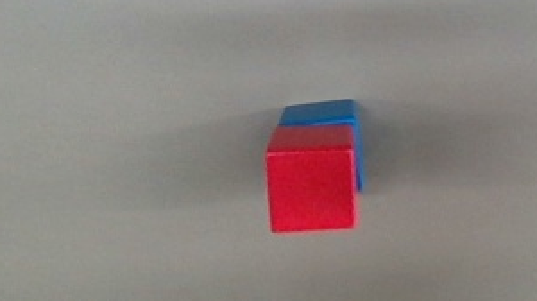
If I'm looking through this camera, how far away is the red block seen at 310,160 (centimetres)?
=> The camera is 38.0 cm from the red block seen at 310,160.
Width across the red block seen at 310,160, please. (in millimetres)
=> About 48 mm across.
